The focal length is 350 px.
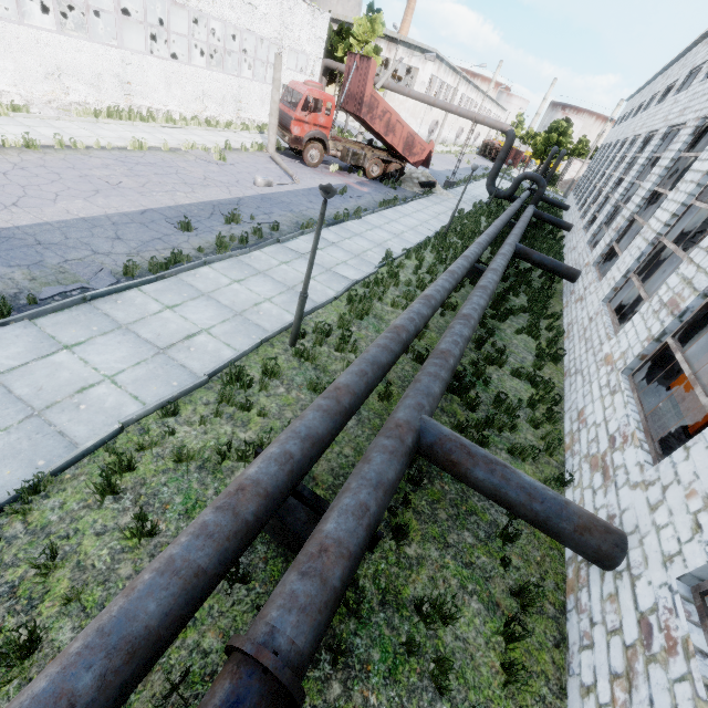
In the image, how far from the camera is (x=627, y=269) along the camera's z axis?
32.9 feet

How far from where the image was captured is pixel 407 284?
38.8 feet

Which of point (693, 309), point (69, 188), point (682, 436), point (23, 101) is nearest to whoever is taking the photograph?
point (693, 309)

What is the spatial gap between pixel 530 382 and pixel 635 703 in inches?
264

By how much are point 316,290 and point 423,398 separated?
5457 millimetres

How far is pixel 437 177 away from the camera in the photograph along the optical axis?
3259 cm

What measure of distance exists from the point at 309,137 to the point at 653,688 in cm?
2315

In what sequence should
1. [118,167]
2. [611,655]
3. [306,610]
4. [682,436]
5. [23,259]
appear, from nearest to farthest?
1. [306,610]
2. [611,655]
3. [23,259]
4. [682,436]
5. [118,167]

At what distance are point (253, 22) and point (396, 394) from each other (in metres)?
27.0

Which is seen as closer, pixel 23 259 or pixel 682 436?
pixel 23 259

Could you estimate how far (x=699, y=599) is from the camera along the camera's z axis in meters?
3.51

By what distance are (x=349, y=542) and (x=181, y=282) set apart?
723cm

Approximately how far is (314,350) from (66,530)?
462 centimetres

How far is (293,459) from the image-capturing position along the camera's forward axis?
13.4 feet

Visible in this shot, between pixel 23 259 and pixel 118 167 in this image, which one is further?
pixel 118 167

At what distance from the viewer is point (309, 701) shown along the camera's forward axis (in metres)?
3.51

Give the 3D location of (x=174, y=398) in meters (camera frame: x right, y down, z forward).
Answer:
(-2.90, 0.72, 5.71)

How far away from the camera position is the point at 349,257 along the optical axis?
12.4 metres

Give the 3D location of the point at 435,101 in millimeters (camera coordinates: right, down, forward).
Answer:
(6230, -19369, 27125)

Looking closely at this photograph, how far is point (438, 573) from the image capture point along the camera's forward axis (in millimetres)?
4840

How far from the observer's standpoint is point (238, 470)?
516 cm

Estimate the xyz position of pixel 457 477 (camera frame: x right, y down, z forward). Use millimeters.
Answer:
(1483, 1768, 5074)

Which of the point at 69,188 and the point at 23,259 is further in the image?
the point at 69,188
